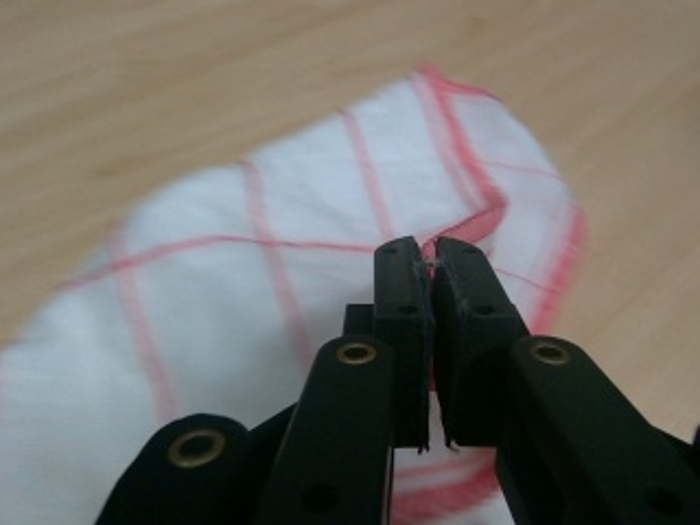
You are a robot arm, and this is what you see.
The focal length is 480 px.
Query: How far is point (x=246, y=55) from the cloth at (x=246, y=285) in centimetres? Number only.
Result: 13.3
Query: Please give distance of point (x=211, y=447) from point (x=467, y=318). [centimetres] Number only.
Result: 4.3
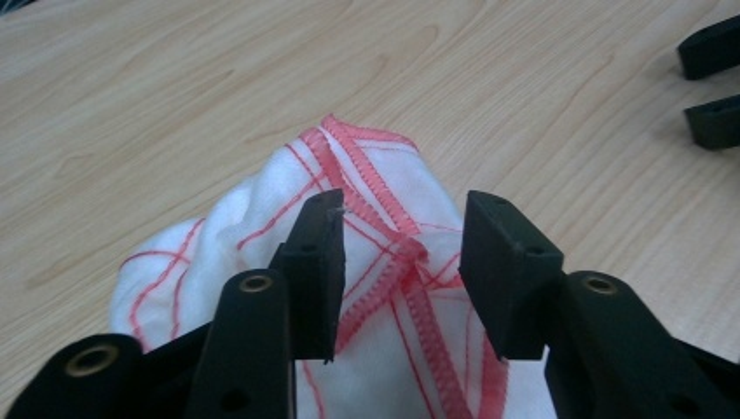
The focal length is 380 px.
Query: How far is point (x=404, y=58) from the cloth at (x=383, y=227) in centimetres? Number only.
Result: 12.6
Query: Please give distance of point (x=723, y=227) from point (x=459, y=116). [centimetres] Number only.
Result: 12.2
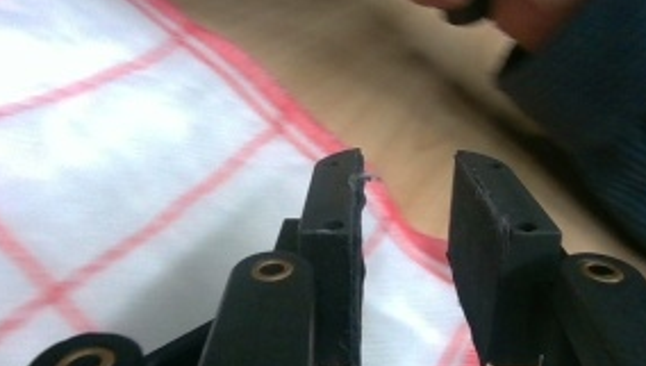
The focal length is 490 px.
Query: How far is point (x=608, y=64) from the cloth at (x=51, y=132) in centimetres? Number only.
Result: 17.8
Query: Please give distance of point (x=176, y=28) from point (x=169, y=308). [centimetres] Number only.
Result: 10.2
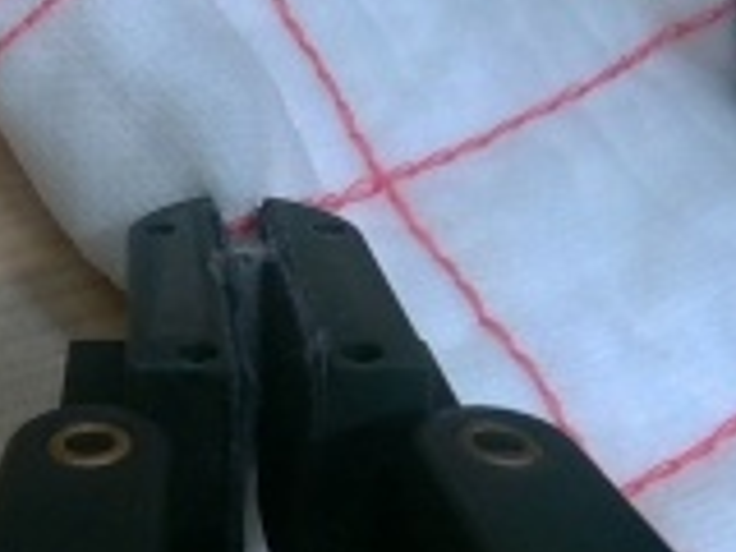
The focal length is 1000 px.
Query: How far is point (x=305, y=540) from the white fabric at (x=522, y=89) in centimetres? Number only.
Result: 7.7
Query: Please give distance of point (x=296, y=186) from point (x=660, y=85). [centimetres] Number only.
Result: 6.4
